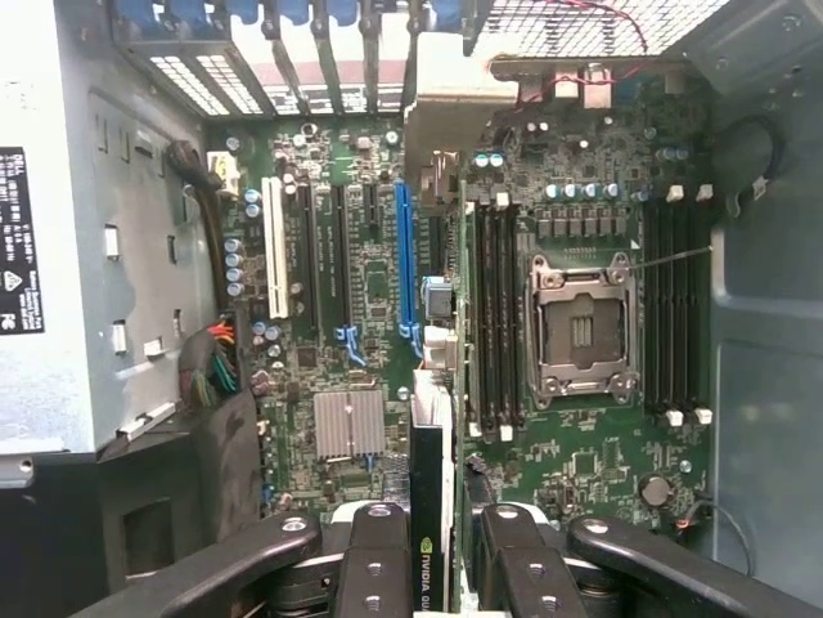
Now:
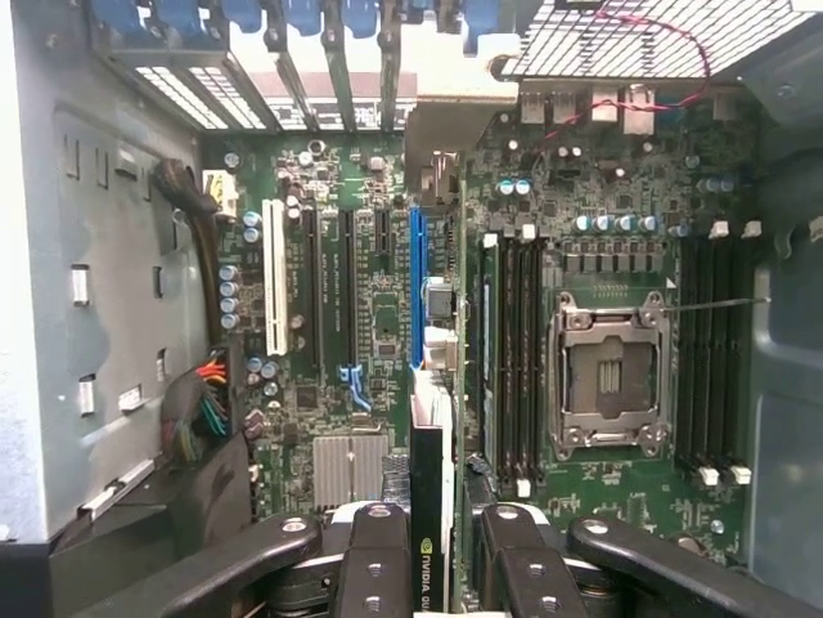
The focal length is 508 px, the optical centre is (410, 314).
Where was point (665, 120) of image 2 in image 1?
[624, 96]
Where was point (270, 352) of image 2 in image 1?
[273, 315]
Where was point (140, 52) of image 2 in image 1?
[155, 43]
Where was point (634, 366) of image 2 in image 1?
[604, 320]
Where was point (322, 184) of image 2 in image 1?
[315, 163]
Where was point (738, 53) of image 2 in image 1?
[679, 31]
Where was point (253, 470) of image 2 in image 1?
[261, 425]
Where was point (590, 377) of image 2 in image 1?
[564, 332]
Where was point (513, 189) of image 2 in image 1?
[488, 162]
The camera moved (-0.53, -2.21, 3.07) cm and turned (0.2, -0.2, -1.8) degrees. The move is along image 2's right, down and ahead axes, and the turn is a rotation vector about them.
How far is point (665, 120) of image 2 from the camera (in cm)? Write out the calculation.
In image 1: (624, 96)
Lens distortion: small
Corrected for the turn = (624, 96) rotated by (-0.2, 0.2, 1.8) degrees = (632, 105)
Parallax in x = 632 - 665 = -33 px
Pixels from centre = 632 - 410 = 222 px
Depth = (focal length * move right - pixels from centre * move ahead) / parallax = (508 * (-0.53) - 222 * 3.07) / (-33) = (-269.24 - 681.54) / (-33) = -950.78 / (-33) = 28.8 cm
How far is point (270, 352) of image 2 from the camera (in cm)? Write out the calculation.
In image 1: (273, 315)
Lens distortion: small
Corrected for the turn = (273, 315) rotated by (-0.2, 0.2, 1.8) degrees = (275, 312)
Parallax in y = 312 - 352 = -40 px
Pixels from centre = 312 - 314 = -2 px
Depth = (focal length * move down - pixels from centre * move ahead) / parallax = (508 * (-2.21) - (-2) * 3.07) / (-40) = (-1122.68 - (-6.14)) / (-40) = -1116.54 / (-40) = 27.9 cm
